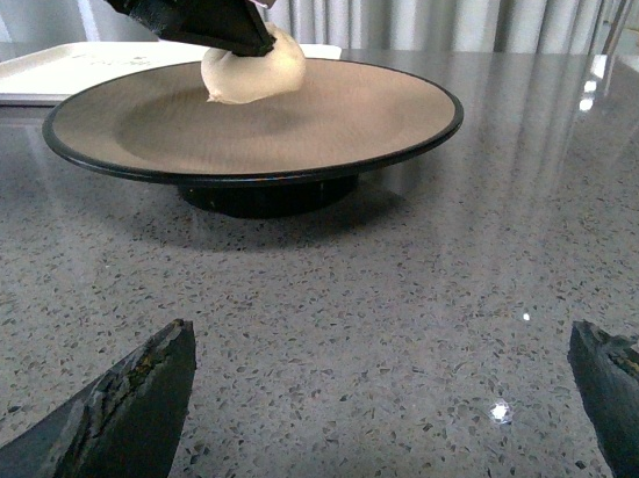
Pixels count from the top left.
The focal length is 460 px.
Looking at pixel x=203, y=312 and pixel x=521, y=440, the one further back is pixel x=203, y=312.
Pixel x=48, y=332 and pixel x=508, y=238 are 20 centimeters apart.
Looking through the camera, pixel x=508, y=382 is about 15 centimeters away.
The camera sees pixel x=508, y=238 at a depth of 23 centimeters.
Looking through the camera, pixel x=475, y=355 is about 16 centimeters away.
